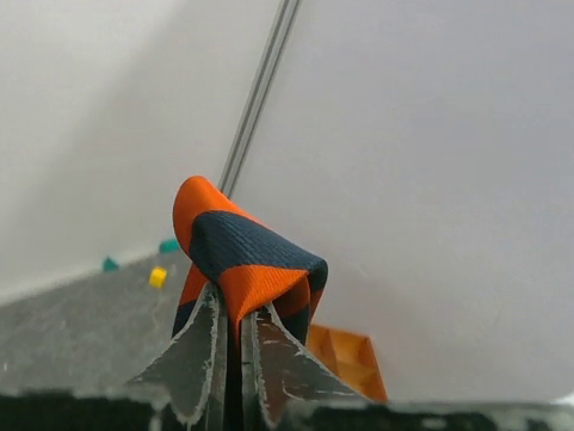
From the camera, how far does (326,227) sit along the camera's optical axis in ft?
3.48

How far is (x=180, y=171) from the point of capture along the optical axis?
41.58 inches

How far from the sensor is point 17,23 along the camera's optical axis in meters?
0.64

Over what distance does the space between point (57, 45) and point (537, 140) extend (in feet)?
2.34

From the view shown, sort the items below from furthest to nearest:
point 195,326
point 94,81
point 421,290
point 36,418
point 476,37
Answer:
point 421,290 > point 476,37 > point 94,81 > point 195,326 > point 36,418

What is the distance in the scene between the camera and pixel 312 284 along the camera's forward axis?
5.13 inches

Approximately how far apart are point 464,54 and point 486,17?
59 mm

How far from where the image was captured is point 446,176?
0.90 meters

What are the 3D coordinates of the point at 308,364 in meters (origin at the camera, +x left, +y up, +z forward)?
(-0.003, -0.025, 0.086)

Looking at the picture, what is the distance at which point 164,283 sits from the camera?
1029 millimetres

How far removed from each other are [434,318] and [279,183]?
0.41 meters

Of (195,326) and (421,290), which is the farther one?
(421,290)

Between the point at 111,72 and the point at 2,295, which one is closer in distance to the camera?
the point at 111,72

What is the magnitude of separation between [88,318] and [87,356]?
8.7 centimetres

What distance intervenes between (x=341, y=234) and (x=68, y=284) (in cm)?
53.3

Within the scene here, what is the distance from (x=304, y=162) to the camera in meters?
1.06

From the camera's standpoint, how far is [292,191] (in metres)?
1.09

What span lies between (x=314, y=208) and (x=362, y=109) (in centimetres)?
22.3

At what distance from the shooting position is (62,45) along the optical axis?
27.69 inches

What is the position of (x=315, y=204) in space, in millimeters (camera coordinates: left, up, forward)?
(-55, 21, 1062)

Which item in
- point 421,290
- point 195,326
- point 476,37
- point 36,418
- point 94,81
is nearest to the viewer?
point 36,418

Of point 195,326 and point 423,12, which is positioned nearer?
point 195,326

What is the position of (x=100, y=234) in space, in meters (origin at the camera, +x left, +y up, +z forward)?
(0.364, -0.037, 0.977)
